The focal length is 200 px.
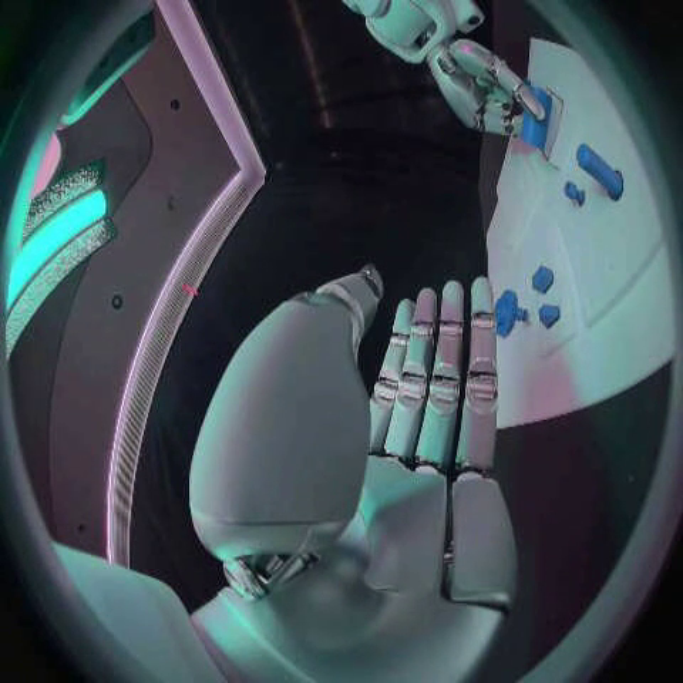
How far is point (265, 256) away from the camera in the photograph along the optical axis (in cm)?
103.2

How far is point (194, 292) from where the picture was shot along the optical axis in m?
1.146

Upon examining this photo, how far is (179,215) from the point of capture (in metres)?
0.999

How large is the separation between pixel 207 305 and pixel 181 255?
0.405 meters

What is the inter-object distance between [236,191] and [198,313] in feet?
2.917

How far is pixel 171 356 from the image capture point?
107.9 centimetres

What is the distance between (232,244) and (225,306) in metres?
0.475

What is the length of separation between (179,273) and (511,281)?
167.4 cm

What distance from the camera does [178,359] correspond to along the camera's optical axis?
1036mm

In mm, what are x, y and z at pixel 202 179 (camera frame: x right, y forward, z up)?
(-1087, 1075, 1013)

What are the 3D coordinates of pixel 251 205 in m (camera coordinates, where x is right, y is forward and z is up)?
(-0.754, 1.351, 0.906)

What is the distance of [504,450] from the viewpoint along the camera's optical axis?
0.558ft

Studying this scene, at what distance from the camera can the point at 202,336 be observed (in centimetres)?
101.0

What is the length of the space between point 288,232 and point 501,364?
111.8cm

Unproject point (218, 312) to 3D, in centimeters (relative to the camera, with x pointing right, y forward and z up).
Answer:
(-74.7, 102.4, 14.5)

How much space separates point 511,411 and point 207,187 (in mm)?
1888

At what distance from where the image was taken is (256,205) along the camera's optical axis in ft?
4.300

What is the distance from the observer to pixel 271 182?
54.34 inches
